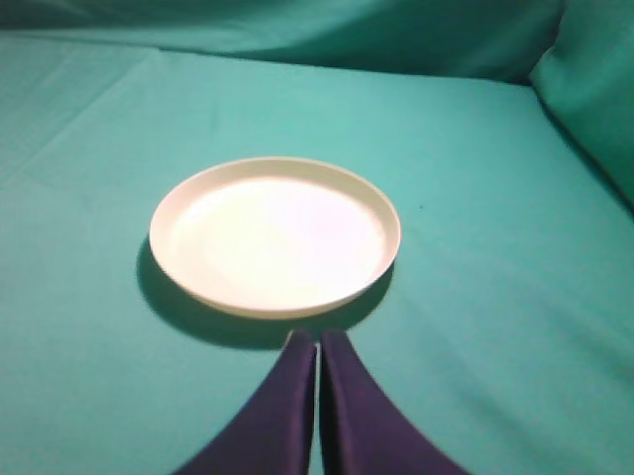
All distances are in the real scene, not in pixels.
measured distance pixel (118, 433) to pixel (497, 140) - 42.1 cm.
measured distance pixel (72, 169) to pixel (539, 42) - 52.8 cm.
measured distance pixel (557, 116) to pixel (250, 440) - 53.7 cm.
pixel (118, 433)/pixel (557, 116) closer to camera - Pixel (118, 433).
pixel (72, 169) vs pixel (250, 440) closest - Pixel (250, 440).
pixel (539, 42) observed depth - 58.1 cm.
